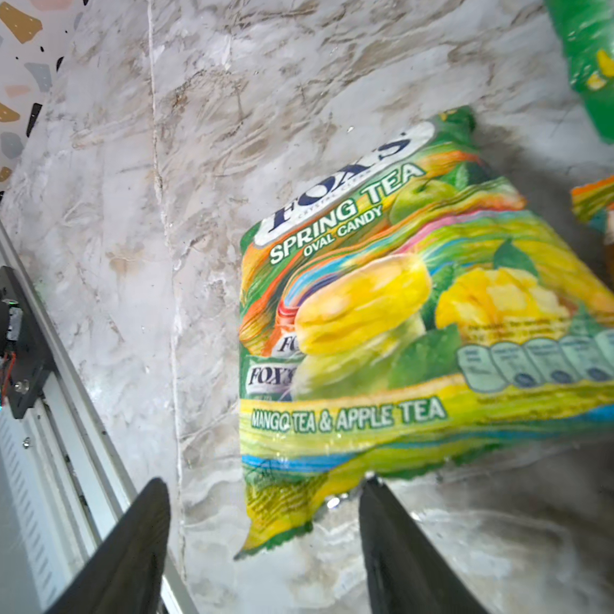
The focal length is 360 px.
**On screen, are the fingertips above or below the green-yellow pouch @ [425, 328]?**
The fingertips appear below the green-yellow pouch @ [425, 328] in the image.

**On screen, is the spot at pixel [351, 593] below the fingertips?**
Yes.

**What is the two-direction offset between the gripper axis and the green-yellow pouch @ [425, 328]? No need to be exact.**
5 centimetres to the right and 3 centimetres up to line up with the green-yellow pouch @ [425, 328].

